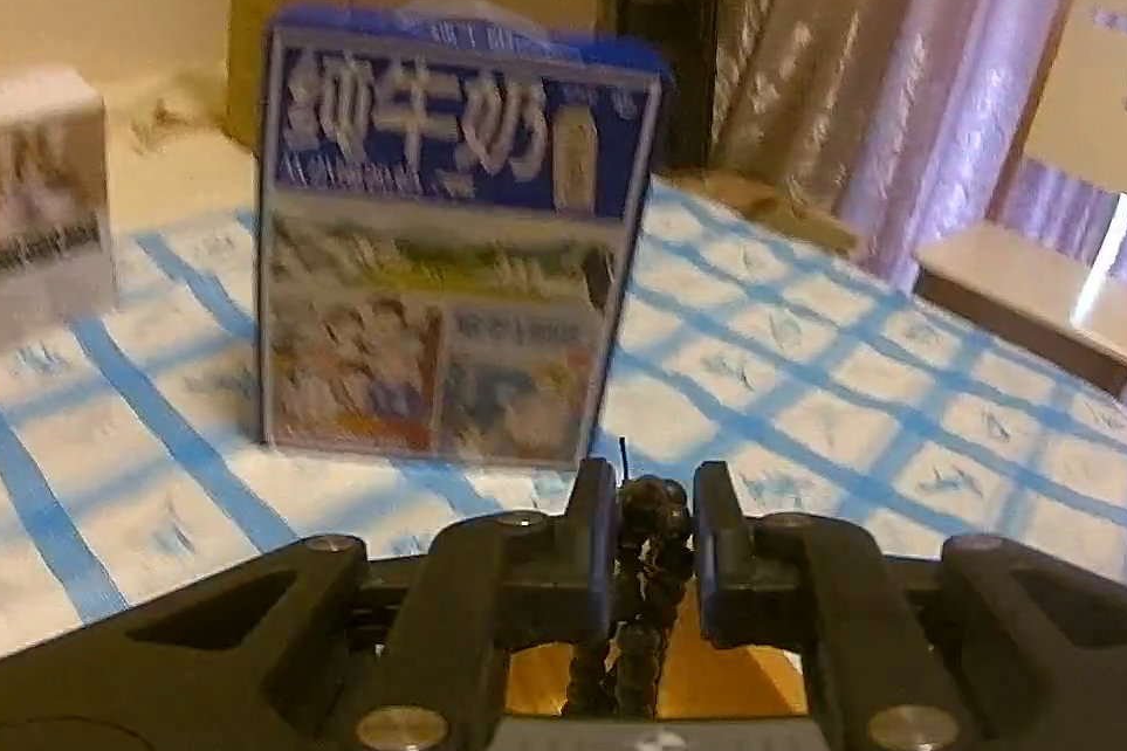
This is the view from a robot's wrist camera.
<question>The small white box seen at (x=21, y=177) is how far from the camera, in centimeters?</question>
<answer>50.4cm</answer>
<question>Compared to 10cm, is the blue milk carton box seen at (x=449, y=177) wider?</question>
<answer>yes</answer>
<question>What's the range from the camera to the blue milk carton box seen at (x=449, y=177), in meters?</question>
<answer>0.480m</answer>
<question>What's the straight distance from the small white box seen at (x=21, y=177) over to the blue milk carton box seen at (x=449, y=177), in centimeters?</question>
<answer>34.2cm</answer>
